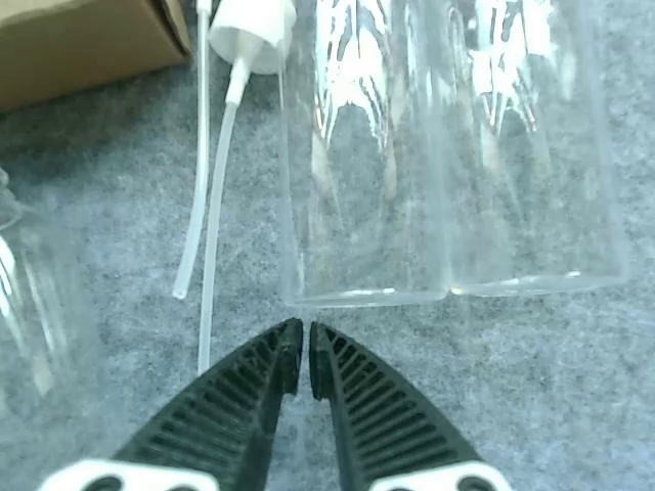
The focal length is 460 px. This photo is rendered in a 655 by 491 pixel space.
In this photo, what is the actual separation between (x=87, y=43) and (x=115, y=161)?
0.04 m

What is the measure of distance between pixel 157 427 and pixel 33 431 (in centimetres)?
7.7

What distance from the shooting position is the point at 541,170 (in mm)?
143

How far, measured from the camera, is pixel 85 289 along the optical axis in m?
0.14

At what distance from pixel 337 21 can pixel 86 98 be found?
85 millimetres

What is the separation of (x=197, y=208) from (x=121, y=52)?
50 millimetres

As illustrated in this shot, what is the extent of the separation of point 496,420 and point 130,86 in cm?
15.2

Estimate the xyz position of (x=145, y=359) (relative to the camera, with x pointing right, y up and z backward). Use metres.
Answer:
(-0.057, -0.033, -0.137)

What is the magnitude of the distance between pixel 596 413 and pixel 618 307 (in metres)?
0.03

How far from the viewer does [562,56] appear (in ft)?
0.49

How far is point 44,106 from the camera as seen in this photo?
5.87 inches

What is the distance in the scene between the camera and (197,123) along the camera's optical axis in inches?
5.79

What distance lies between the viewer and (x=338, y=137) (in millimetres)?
145

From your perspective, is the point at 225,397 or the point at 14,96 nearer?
the point at 225,397

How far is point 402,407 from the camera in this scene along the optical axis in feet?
0.30

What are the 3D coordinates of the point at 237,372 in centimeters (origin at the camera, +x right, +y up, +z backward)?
(-2.2, -2.8, -10.2)

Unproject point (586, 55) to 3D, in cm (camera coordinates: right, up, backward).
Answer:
(7.9, 6.1, -14.8)

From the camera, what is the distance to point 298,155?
5.70 inches

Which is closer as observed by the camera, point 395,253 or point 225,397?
point 225,397

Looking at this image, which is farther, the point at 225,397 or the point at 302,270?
the point at 302,270

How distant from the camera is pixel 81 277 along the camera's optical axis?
14.0 centimetres
